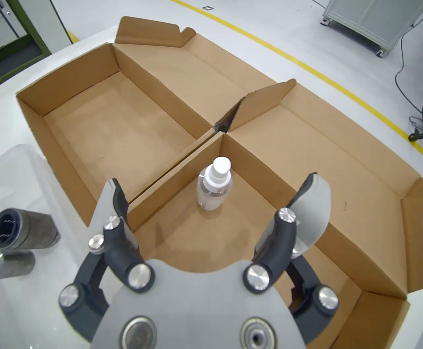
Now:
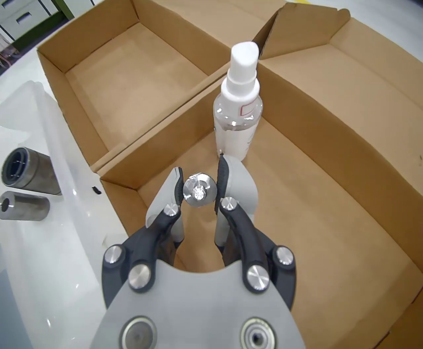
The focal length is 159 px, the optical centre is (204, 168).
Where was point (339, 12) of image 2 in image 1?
[287, 83]
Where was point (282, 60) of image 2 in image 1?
[245, 130]
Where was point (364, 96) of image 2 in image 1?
[304, 156]
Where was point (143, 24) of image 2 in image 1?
[124, 73]
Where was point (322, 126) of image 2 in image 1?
[275, 183]
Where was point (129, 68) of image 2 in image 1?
[112, 117]
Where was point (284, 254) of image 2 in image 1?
on the gripper
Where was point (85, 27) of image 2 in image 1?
[66, 76]
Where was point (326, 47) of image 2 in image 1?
[278, 108]
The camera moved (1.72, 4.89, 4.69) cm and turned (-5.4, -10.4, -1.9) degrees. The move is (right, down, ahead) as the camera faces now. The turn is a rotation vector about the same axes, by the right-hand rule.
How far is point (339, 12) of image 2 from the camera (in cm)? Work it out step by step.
In image 1: (287, 83)
Lens distortion: too large to triangulate
Depth: about 21.1 cm
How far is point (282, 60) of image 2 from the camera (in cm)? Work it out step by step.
In image 1: (245, 130)
Lens distortion: too large to triangulate
Depth: about 18.1 cm
